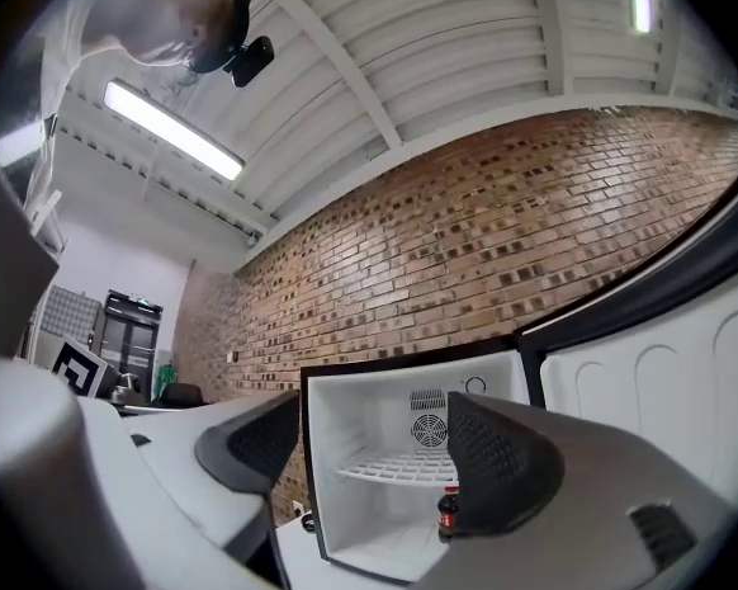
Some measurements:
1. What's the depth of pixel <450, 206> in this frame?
Close to 87 centimetres.
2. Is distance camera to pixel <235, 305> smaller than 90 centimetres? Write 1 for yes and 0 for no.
0
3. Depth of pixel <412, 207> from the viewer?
Estimated at 99 centimetres.
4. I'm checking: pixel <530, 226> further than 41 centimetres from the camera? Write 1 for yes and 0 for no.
1
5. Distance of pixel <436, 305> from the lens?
The camera is 76 centimetres from pixel <436, 305>.
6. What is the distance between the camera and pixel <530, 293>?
Close to 58 centimetres.
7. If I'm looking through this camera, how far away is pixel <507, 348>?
Pixel <507, 348> sits about 22 centimetres away.
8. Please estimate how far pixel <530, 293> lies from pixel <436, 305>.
roughly 37 centimetres
